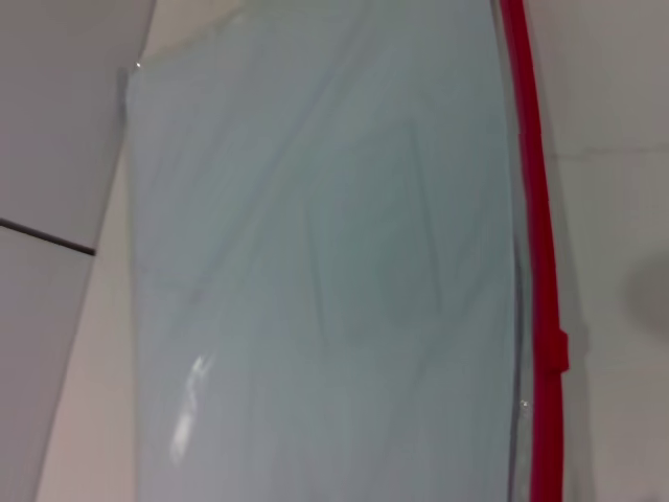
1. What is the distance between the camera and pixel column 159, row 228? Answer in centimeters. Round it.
Around 35 cm
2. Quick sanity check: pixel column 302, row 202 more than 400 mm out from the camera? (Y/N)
N
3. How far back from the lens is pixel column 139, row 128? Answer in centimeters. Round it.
Around 38 cm
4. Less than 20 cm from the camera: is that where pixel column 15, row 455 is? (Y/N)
N
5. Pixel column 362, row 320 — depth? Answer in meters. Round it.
Around 0.27 m
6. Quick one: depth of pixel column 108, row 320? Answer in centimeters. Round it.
Around 36 cm
